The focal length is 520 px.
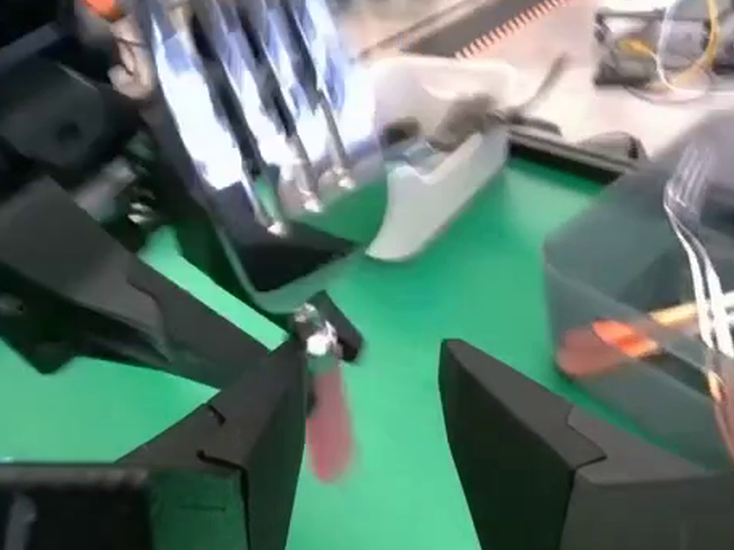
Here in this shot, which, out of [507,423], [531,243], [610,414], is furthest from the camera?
[531,243]

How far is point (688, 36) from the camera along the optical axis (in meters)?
2.56

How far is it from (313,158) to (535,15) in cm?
382.4

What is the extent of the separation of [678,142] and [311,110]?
304 millimetres

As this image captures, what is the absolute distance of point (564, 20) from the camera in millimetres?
3181

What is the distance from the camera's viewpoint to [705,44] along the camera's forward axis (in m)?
2.46

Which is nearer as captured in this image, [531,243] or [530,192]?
[531,243]

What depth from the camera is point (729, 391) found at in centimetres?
22.2

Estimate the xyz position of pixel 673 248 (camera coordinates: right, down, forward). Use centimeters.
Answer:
(19.8, -1.7, 35.2)

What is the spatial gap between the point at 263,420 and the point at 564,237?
23.7 centimetres

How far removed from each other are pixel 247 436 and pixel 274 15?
78mm

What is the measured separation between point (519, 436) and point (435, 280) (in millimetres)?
318

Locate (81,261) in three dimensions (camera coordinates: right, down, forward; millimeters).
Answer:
(-65, -3, 114)

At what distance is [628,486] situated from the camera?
52 millimetres

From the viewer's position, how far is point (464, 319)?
1.162ft

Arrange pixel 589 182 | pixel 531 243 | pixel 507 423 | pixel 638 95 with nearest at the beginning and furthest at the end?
pixel 507 423
pixel 531 243
pixel 589 182
pixel 638 95

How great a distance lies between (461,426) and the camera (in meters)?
0.09

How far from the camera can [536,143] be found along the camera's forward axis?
0.48 metres

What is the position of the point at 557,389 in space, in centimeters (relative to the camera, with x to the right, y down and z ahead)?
(10.6, 6.4, 30.1)

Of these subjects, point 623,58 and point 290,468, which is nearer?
point 290,468

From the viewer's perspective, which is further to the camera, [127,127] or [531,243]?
[531,243]

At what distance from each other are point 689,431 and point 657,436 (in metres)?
0.02

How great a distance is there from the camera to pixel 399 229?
38.9 centimetres
